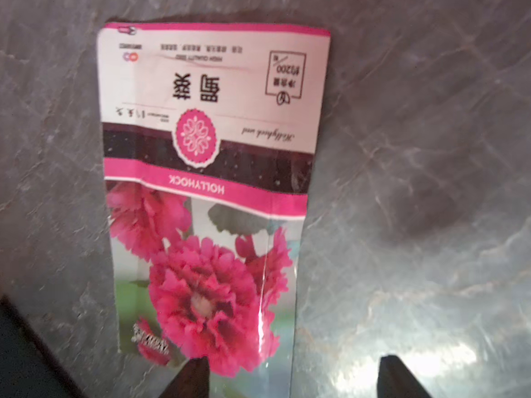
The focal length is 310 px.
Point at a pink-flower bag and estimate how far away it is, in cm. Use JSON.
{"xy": [211, 93], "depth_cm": 13.3}
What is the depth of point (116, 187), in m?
0.16
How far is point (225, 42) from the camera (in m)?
0.13
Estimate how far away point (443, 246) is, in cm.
11.6
